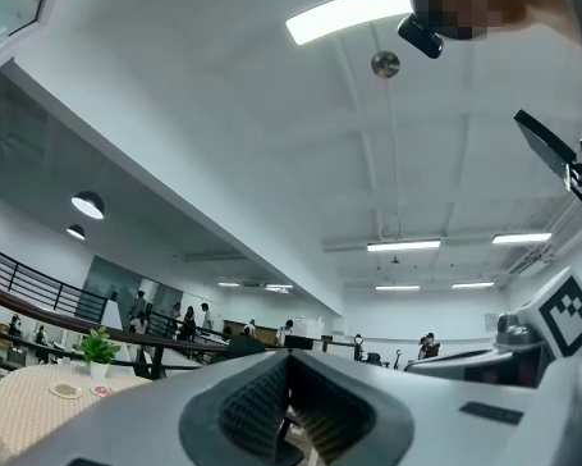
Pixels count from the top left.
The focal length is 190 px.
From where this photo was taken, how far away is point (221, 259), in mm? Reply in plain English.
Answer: Point (221, 259) is at a depth of 6173 mm.
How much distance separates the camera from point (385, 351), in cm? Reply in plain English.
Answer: The camera is separated from point (385, 351) by 527.4 cm.
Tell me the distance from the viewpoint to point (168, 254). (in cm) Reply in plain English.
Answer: Point (168, 254) appears at a camera distance of 645.3 cm.
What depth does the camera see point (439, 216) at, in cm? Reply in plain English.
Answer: The depth of point (439, 216) is 351.1 cm.
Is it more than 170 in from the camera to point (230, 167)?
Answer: No
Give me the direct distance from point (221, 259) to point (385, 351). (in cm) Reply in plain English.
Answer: The Euclidean distance from point (221, 259) to point (385, 351) measures 627.2 cm.
